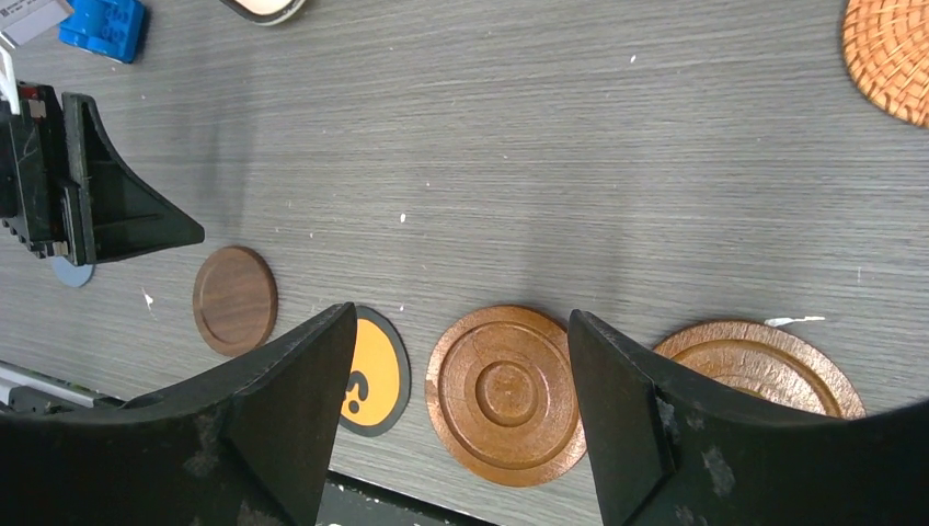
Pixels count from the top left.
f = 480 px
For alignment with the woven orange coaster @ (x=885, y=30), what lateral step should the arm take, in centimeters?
right by 20.0 centimeters

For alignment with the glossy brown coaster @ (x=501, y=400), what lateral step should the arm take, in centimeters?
right by 2.4 centimeters

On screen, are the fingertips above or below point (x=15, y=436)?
above

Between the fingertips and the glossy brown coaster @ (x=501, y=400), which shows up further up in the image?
the fingertips

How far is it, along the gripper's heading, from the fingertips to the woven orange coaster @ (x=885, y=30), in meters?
~0.145 meters

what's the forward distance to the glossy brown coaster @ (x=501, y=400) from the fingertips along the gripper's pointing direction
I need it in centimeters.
~4.0 centimeters

